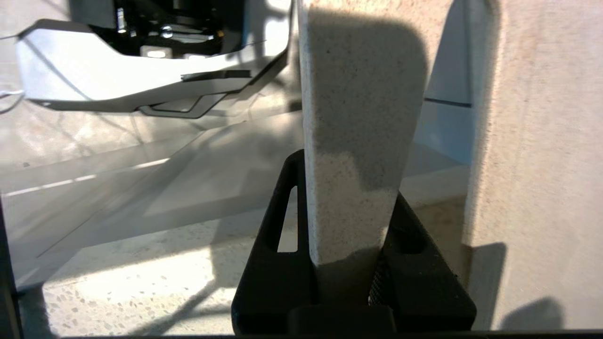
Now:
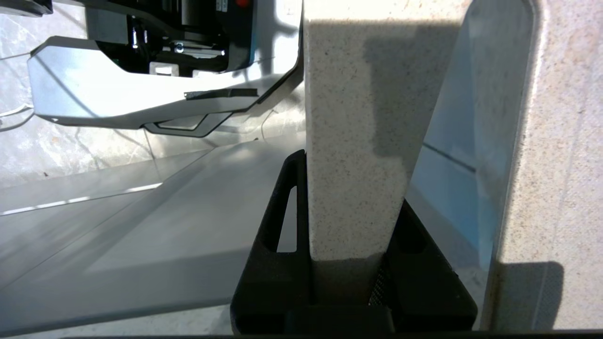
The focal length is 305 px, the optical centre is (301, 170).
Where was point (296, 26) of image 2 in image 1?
[285, 10]
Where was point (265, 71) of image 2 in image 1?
[257, 53]
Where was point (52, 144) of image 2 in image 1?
[33, 133]
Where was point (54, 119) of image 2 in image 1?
[46, 104]
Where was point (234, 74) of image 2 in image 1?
[228, 56]
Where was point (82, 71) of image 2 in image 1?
[74, 55]
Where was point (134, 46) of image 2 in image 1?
[121, 31]
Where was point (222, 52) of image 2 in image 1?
[210, 37]
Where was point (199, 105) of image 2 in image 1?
[195, 87]
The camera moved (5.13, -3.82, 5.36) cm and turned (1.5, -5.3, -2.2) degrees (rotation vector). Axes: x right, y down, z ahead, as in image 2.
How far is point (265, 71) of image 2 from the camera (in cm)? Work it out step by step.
In image 1: (257, 53)
Lens distortion: small
Corrected for the turn = (257, 53) rotated by (-1.5, 5.3, 2.2) degrees = (290, 62)
Parallax in x = 290 - 265 = 25 px
Pixels from centre = 290 - 301 = -11 px
Depth = (focal length * move right - pixels from centre * move ahead) / parallax = (305 * 5.13 - (-11) * 5.36) / 25 = (1564.65 - (-58.96)) / 25 = 1623.61 / 25 = 64.9 cm
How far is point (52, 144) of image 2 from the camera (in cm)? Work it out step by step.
In image 1: (33, 133)
Lens distortion: small
Corrected for the turn = (33, 133) rotated by (-1.5, 5.3, 2.2) degrees = (81, 134)
Parallax in x = 81 - 52 = 29 px
Pixels from centre = 81 - 301 = -220 px
Depth = (focal length * move right - pixels from centre * move ahead) / parallax = (305 * 5.13 - (-220) * 5.36) / 29 = (1564.65 - (-1179.2)) / 29 = 2743.85 / 29 = 94.6 cm
